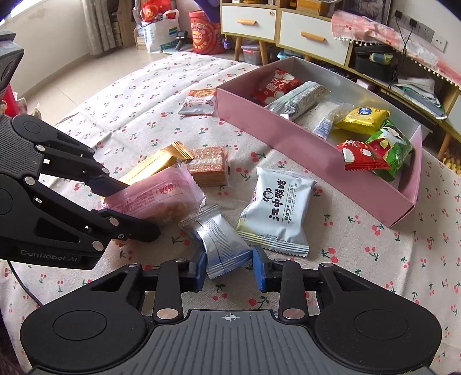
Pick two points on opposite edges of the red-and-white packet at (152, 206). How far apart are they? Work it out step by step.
True size ≈ 3.9 cm
Edges: (140, 180), (161, 224)
Size in the image = √((161 − 140)² + (224 − 180)²) = 49 px
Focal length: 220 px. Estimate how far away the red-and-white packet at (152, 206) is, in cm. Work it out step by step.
Distance = focal length × true size / size in the image = 220 × 3.9 / 49 = 17.5 cm
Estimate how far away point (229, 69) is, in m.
0.37
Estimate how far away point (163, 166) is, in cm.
19.3
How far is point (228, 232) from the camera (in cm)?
13.8
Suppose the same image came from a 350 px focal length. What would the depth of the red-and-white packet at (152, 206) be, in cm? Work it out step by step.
Distance = focal length × true size / size in the image = 350 × 3.9 / 49 = 27.9 cm
